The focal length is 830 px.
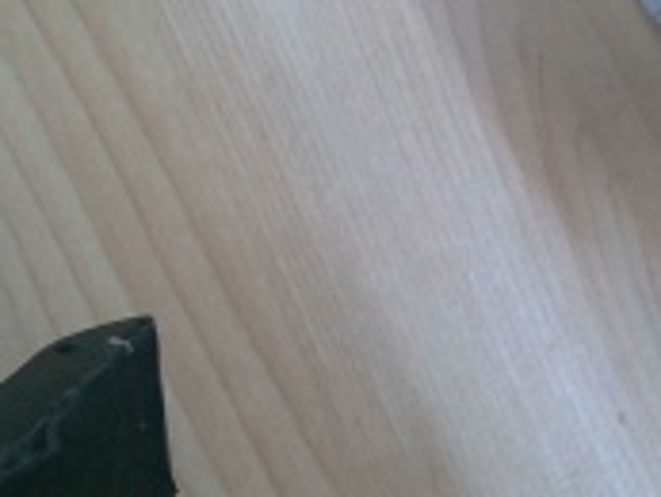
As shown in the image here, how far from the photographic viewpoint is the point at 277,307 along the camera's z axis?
0.207 metres

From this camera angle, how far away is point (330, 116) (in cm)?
21.9

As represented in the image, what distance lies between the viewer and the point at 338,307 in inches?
8.17

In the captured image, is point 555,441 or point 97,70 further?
point 97,70

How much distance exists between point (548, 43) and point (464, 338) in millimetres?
84

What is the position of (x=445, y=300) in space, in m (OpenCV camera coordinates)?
(0.029, 0.013, 0.208)

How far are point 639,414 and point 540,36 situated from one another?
0.105 metres

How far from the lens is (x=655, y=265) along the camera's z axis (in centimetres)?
21.0

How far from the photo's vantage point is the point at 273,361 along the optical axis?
0.204 m

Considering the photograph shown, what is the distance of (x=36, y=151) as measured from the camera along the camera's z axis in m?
0.217

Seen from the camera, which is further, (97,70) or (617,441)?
(97,70)

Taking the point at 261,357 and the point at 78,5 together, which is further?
the point at 78,5

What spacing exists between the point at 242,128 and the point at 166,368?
6.3 centimetres

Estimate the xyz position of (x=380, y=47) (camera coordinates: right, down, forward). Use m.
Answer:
(0.014, -0.053, 0.224)

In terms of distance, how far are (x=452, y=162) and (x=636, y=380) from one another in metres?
0.074

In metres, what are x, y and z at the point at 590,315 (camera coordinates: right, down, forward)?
(0.067, 0.017, 0.207)

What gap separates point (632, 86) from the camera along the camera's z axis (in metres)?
0.222

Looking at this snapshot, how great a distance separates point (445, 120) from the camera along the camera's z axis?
219 mm

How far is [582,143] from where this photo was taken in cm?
21.8

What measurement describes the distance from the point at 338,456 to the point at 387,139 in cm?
8.2
